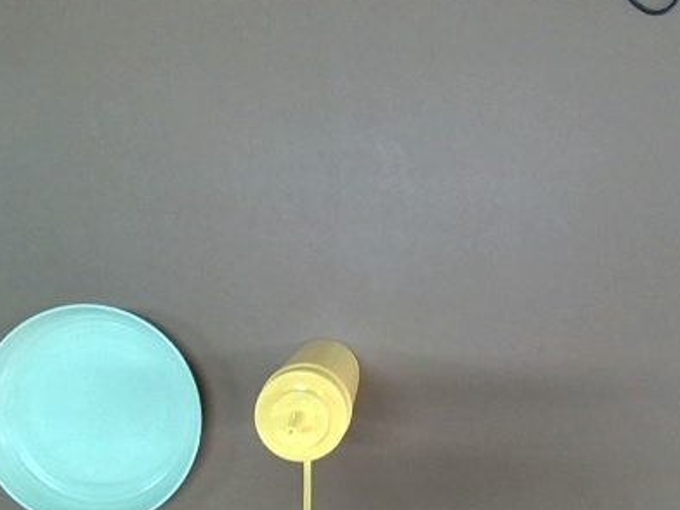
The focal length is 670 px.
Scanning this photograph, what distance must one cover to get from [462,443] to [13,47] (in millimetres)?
532

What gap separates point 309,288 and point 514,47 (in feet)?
0.916

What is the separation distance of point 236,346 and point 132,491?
0.160 meters

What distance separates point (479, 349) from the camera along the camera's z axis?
588 mm

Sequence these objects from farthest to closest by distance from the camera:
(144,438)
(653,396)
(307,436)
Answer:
(144,438), (653,396), (307,436)

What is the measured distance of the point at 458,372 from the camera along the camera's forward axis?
1.935 ft

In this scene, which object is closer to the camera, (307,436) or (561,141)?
(307,436)

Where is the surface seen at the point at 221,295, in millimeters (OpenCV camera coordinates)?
(-105, 37, 612)

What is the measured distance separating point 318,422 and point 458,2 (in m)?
0.386

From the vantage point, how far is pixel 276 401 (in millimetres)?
435

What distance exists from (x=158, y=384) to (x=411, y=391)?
22.5 centimetres

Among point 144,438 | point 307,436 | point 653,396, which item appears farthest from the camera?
point 144,438

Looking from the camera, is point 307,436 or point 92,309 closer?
point 307,436

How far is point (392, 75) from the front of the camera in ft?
1.966

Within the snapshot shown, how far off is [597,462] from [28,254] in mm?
545

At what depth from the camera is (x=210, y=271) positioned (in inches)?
24.14

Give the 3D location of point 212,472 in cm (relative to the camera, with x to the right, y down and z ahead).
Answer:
(-11.5, 19.8, 61.1)

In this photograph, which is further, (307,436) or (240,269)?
(240,269)

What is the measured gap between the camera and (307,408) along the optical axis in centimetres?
43.1

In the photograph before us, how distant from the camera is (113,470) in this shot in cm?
61.3

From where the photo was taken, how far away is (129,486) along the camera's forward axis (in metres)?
0.608

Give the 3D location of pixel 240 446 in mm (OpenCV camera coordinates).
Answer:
(-90, 174, 609)

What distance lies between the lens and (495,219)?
589 millimetres
